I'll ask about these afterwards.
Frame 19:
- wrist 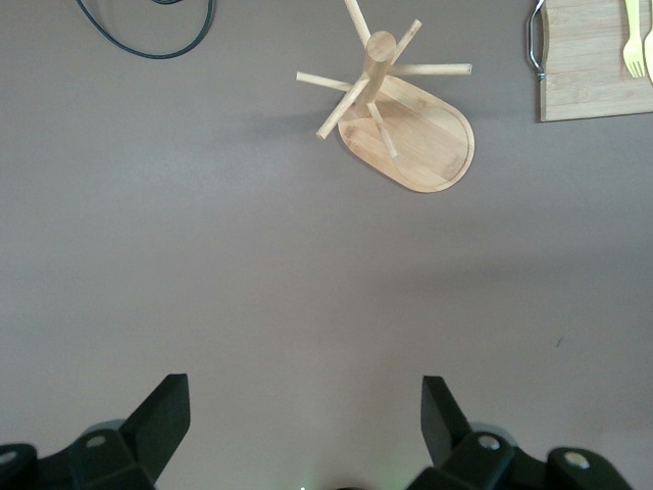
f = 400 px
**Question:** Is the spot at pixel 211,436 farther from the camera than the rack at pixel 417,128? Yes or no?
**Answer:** yes

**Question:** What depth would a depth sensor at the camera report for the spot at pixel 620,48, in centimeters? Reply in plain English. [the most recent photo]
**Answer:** In camera coordinates, the spot at pixel 620,48 has a depth of 57 centimetres.

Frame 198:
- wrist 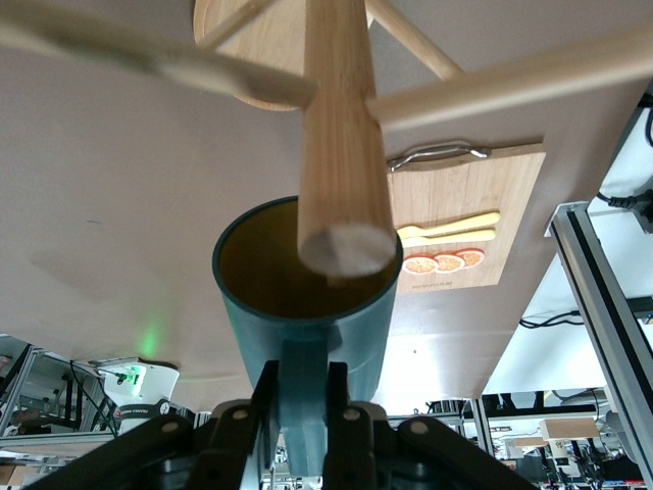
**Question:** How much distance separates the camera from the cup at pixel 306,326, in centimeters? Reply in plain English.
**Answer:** The camera is separated from the cup at pixel 306,326 by 14 centimetres.

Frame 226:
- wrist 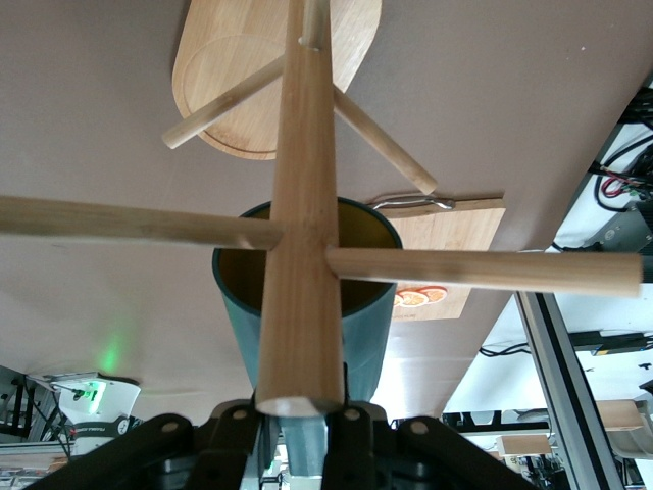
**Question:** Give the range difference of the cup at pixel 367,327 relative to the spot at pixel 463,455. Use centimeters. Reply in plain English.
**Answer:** From the camera, the cup at pixel 367,327 is more distant than the spot at pixel 463,455 by 6 centimetres.

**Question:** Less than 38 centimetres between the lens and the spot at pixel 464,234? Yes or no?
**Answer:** no

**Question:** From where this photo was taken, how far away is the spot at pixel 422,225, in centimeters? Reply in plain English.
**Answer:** The distance between the lens and the spot at pixel 422,225 is 50 centimetres.

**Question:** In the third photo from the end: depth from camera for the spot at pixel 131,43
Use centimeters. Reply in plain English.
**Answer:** The camera sees the spot at pixel 131,43 at a depth of 60 centimetres.

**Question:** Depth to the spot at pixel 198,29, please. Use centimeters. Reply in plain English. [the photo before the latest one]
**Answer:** The camera sees the spot at pixel 198,29 at a depth of 33 centimetres.

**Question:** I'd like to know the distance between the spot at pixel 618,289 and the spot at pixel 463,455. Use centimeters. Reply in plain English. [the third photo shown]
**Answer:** The actual distance between the spot at pixel 618,289 and the spot at pixel 463,455 is close to 5 centimetres.

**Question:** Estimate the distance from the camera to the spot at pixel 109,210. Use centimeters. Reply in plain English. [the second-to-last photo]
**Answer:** Along the camera's viewing axis, the spot at pixel 109,210 is 54 centimetres out.

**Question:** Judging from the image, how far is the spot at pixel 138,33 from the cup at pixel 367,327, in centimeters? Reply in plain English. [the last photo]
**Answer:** From the spot at pixel 138,33 to the cup at pixel 367,327 it is 30 centimetres.

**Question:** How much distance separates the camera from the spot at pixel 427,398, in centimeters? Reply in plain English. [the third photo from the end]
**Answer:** Measured from the camera, the spot at pixel 427,398 is 14 centimetres away.

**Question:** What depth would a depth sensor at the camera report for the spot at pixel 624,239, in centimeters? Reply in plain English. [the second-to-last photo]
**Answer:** Relative to the camera, the spot at pixel 624,239 sits at a depth of 64 centimetres.

